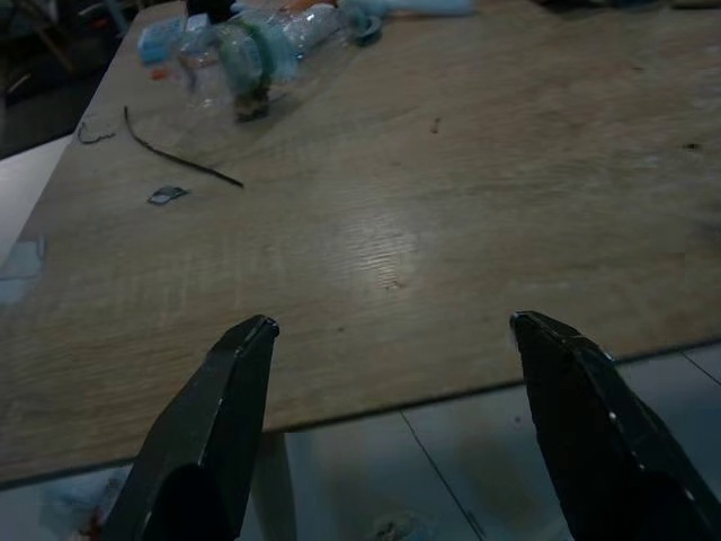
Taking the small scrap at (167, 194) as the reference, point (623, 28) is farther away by 73 mm.
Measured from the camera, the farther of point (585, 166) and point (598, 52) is point (598, 52).
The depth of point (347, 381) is 218 mm.
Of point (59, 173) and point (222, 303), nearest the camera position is point (222, 303).
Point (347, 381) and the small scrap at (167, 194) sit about 233 mm from each other.
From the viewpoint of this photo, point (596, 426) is 74 mm away.
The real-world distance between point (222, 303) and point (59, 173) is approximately 266 mm.
